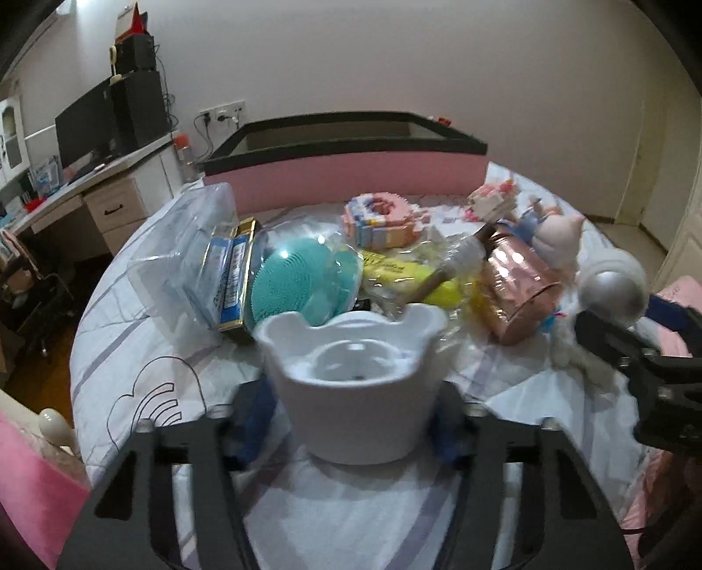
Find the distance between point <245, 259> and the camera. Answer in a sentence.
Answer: Point <245, 259> lies at roughly 128 mm from the camera.
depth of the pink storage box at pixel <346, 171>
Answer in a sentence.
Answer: From where the picture was taken, the pink storage box at pixel <346, 171> is about 220 mm away.
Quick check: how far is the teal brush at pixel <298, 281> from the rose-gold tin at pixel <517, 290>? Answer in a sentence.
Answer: The distance separating the teal brush at pixel <298, 281> and the rose-gold tin at pixel <517, 290> is roughly 98 mm.
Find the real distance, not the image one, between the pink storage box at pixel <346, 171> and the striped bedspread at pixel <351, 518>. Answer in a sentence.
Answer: distance from the pink storage box at pixel <346, 171> to the striped bedspread at pixel <351, 518> is roughly 236 mm
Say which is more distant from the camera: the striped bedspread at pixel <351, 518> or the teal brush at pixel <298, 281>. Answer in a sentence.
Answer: Between the striped bedspread at pixel <351, 518> and the teal brush at pixel <298, 281>, the more distant from the lens is the teal brush.
